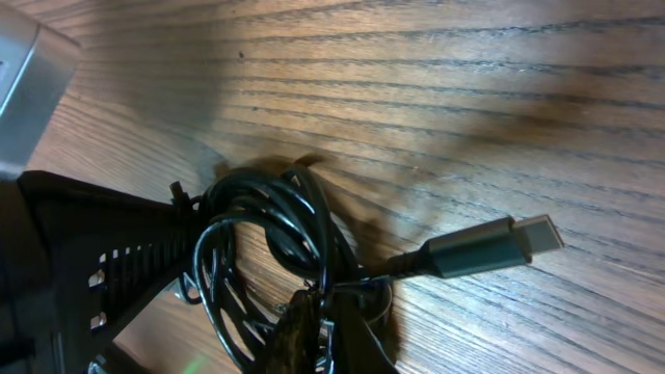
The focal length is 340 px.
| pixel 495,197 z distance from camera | 0.11 m |
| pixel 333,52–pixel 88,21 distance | 0.16 m |
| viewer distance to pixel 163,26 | 0.16 m |
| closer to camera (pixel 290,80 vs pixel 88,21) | pixel 290,80 |
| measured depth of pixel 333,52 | 0.12 m |
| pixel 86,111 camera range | 0.23 m |
